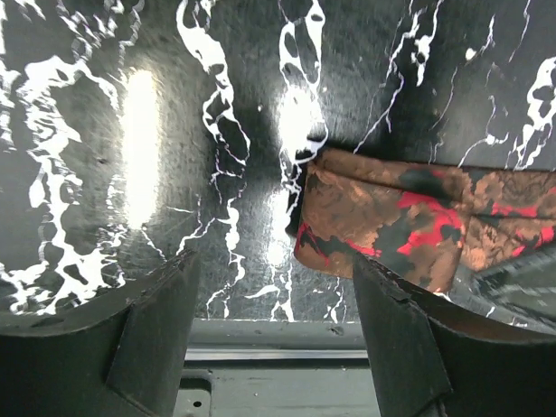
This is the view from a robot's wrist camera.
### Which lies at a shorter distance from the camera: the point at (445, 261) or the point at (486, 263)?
The point at (445, 261).

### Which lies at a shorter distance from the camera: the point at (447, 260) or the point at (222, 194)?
The point at (447, 260).

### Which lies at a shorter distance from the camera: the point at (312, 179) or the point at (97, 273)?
The point at (312, 179).

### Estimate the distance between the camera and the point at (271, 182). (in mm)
221 mm.

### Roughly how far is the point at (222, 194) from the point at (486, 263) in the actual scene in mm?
189 mm.

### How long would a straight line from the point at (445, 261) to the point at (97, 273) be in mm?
210 mm.

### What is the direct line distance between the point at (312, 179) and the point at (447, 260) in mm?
85 mm.

